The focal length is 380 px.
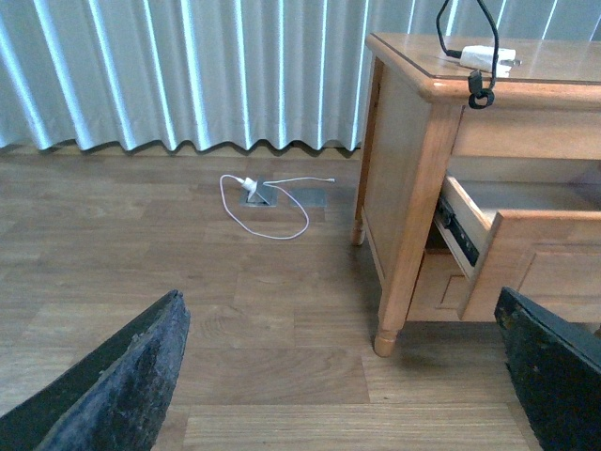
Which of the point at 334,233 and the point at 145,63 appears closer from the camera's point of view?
the point at 334,233

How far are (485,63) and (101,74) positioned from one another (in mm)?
1247

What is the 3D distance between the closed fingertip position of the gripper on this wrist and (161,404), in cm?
5.0

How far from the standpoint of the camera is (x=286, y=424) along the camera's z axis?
0.598m

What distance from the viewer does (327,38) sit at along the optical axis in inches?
49.29

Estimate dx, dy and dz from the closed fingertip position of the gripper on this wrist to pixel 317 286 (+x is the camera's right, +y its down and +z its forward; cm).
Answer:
(3.1, 11.1, 77.9)

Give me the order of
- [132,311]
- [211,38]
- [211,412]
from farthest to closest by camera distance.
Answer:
1. [211,38]
2. [132,311]
3. [211,412]

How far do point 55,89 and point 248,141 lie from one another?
681mm

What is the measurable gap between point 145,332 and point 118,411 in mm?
16

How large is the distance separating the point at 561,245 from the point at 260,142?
4.252ft

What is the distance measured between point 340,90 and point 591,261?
1.137 m

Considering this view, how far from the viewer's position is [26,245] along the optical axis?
3.133ft

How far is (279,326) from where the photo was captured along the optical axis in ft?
2.532

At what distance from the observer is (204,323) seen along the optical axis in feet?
2.534

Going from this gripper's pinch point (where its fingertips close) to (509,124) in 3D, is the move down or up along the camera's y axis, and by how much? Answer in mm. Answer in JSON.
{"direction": "up", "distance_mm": 144}

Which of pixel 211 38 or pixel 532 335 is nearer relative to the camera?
pixel 532 335

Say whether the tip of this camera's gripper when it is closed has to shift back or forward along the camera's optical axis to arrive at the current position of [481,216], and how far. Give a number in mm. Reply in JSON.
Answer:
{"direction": "forward", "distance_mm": 312}

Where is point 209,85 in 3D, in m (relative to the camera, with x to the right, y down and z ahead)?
(-0.322, -0.516, 1.329)

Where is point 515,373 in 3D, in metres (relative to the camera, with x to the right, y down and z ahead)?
(0.052, 0.035, 0.090)

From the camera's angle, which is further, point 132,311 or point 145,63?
point 145,63

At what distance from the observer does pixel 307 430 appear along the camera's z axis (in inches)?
23.25

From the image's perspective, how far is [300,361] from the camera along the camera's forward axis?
701mm

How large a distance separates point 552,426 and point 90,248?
3.473ft

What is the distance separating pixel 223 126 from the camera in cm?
142.5

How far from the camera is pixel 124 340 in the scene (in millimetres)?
76

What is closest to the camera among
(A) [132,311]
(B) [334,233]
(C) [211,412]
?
(C) [211,412]

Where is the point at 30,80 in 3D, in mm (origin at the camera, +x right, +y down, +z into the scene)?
(-923, -515, 1271)
